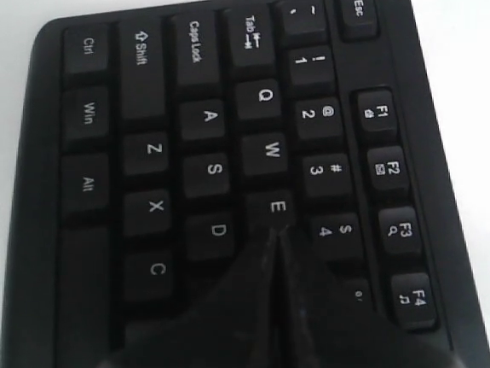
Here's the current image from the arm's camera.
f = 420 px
Operator: Which way must you shift to be aligned with the keyboard at pixel [214, 171]: left or right? Return JSON.
Robot: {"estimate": "left"}
Operator: Depth reading at the keyboard at pixel [214, 171] in metres? Return JSON.
Robot: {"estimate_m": 0.134}
Operator: Find the gripper-frame vertical offset from the pointing axis to the keyboard at pixel [214, 171]. [metres] Return JSON. Positive means down.
Robot: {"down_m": -0.024}
